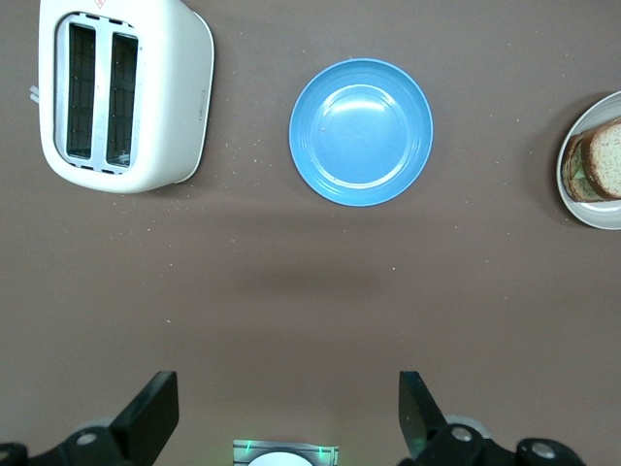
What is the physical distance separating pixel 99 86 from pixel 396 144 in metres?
0.372

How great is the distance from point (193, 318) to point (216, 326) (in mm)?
40

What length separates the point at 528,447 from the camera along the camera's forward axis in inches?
3.83

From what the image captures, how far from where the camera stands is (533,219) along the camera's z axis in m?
0.576

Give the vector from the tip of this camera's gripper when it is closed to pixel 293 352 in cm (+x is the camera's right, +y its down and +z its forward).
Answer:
(-2.5, 13.5, 47.7)

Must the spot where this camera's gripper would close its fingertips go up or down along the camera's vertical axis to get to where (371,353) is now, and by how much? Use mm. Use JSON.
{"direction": "down", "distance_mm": 136}

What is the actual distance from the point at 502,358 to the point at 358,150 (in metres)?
0.434

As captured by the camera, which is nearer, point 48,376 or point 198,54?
point 198,54

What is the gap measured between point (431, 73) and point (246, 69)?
0.840ft

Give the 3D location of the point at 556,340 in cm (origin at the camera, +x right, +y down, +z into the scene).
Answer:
(41.2, 17.4, 63.2)

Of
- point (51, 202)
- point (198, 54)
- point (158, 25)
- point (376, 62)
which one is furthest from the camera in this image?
point (51, 202)

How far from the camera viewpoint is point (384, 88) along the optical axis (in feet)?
1.690

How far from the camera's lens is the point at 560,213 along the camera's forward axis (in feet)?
1.882

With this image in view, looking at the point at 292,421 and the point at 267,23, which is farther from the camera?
the point at 292,421

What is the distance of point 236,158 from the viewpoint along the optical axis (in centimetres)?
55.3

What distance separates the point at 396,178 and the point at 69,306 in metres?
0.567

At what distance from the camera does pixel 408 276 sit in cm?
60.2

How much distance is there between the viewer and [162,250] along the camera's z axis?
59.2cm

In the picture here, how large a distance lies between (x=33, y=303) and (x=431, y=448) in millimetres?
720

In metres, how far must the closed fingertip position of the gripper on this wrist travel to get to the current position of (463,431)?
0.080

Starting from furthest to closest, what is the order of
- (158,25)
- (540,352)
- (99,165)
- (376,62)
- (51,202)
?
(540,352), (51,202), (376,62), (99,165), (158,25)

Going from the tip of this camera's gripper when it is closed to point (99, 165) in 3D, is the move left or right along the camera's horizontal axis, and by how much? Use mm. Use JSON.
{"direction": "left", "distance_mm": 218}

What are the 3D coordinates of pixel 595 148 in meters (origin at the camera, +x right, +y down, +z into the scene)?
(0.370, -0.118, 0.490)

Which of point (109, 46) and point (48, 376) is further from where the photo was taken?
point (48, 376)

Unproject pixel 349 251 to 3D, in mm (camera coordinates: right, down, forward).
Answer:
(56, 23, 591)

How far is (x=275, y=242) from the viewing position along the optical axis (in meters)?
0.588

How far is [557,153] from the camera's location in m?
0.549
